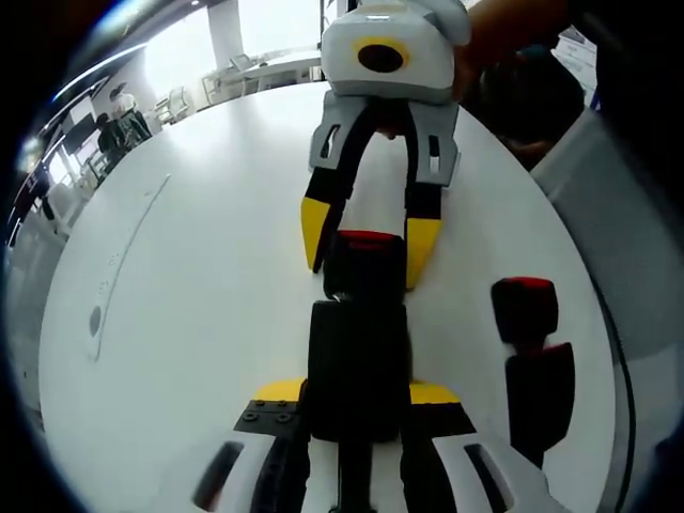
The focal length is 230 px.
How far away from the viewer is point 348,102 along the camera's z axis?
0.406ft

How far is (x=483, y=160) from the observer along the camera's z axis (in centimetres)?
24.4

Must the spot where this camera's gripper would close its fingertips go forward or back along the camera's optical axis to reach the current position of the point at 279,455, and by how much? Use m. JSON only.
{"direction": "back", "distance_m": 0.066}

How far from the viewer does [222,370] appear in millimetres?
129

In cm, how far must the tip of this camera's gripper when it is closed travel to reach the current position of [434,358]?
5.3

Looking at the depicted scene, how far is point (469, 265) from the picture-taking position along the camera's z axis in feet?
0.54

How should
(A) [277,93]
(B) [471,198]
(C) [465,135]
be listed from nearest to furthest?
(B) [471,198], (C) [465,135], (A) [277,93]

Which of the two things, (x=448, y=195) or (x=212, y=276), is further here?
(x=448, y=195)

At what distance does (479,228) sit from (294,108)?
0.39 meters

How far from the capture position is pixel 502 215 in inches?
7.62

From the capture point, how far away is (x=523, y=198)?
0.21m

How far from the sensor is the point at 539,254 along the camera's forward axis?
17.0 centimetres

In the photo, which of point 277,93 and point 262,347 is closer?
point 262,347

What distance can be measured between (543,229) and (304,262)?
259 millimetres

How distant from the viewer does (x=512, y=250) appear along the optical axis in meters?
0.17

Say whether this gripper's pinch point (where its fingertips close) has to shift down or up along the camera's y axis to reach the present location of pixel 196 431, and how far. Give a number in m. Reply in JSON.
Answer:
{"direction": "down", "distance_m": 0.058}

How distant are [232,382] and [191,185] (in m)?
0.26

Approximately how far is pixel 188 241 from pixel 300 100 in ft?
1.24

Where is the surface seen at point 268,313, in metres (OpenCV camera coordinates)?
(-0.059, 0.030, 0.150)

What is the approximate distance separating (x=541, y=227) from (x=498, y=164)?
0.379 ft

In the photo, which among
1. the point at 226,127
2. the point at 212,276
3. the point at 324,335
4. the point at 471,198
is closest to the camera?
the point at 324,335

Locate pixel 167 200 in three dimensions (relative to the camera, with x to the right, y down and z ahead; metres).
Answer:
(-0.260, -0.100, 0.227)

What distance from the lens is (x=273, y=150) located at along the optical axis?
258 mm

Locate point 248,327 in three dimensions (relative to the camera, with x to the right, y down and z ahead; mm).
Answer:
(-73, 40, 145)

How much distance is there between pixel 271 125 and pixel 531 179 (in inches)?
16.50

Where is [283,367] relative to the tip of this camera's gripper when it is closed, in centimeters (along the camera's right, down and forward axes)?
(-4.8, 0.3, 1.6)

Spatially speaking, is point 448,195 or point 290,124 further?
point 290,124
